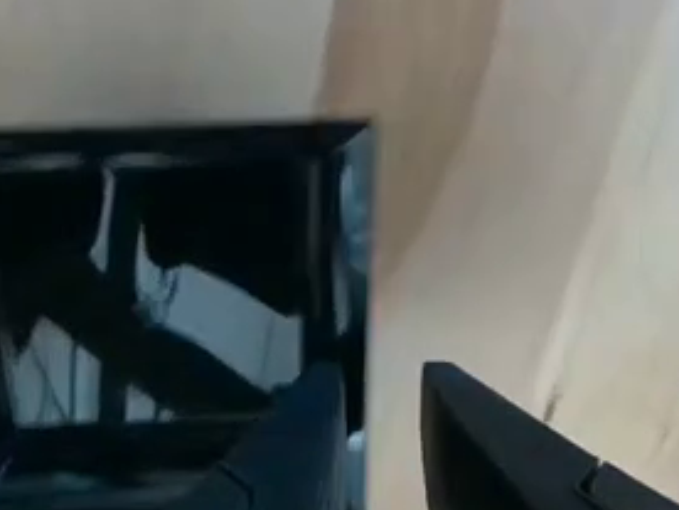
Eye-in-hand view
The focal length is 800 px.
### Give me the depth of the spot at (84, 55). Answer in a sentence.
The spot at (84, 55) sits 104 mm from the camera.

### How far apart, point to point, are the spot at (1, 284) and the spot at (84, 55)? Answer in a sentence.
From the spot at (1, 284) to the spot at (84, 55) it is 32 mm.

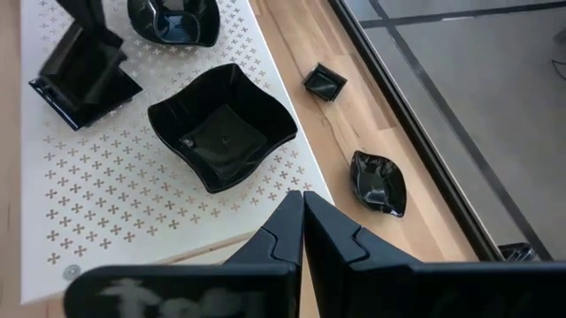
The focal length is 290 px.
### Give me the depth of the spot at (34, 296). Answer in a sentence.
The spot at (34, 296) sits 184 mm from the camera.

### How far apart, point to point, are the spot at (117, 116) and the spot at (34, 296)? Answer in a sentence.
From the spot at (117, 116) to the spot at (34, 296) it is 143 mm.

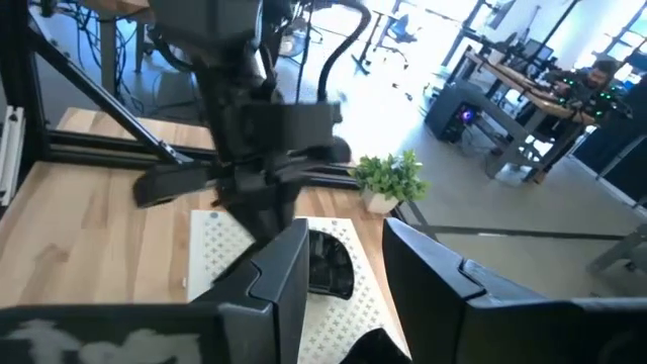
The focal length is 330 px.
### Give me the depth of the spot at (405, 95). Answer in a sentence.
The spot at (405, 95) sits 4532 mm from the camera.

### How far apart, point to point, are the spot at (216, 260) and the spot at (336, 120)? Answer in a sentence.
From the spot at (216, 260) to the spot at (336, 120) it is 224 mm.

